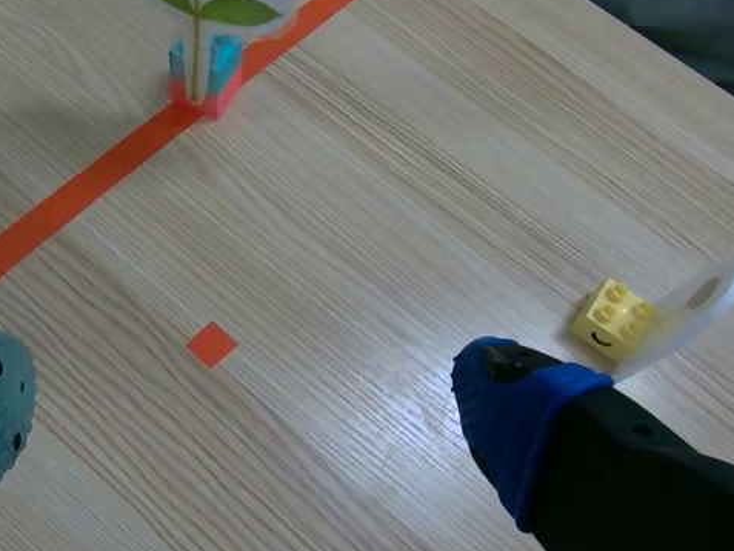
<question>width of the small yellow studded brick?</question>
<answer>36 mm</answer>
